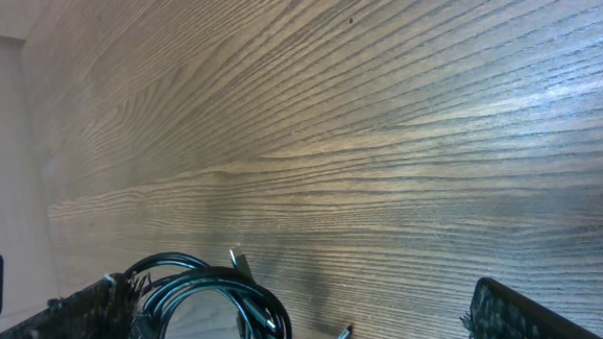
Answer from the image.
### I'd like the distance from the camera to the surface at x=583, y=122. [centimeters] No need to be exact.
Looks like 16 centimeters.

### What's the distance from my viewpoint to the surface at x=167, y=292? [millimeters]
About 230 millimeters from the camera.

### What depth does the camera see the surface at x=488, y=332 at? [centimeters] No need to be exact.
Maybe 9 centimeters.

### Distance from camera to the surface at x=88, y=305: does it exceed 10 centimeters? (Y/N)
N.

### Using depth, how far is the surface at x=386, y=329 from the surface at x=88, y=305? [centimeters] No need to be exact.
About 23 centimeters apart.

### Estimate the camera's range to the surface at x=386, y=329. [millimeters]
It's about 251 millimeters away.

